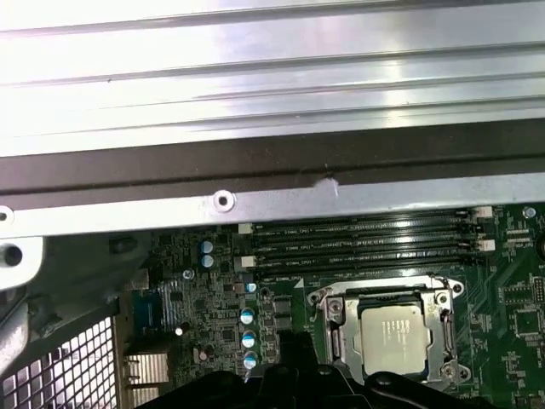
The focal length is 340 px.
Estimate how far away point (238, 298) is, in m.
0.22
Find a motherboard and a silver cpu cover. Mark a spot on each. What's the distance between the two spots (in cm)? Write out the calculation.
Motherboard: at (430, 296), depth ≈ 21.4 cm
Silver cpu cover: at (388, 324), depth ≈ 21.2 cm
Difference in the image plane ≈ 3.2 cm
Depth difference = 21.4 - 21.2 = 0.2 cm
Total distance = √(difference in the image plane² + depth difference²) = √(3.2² + 0.2²) = 3.2 cm
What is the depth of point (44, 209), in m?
0.07
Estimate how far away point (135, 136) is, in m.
0.25
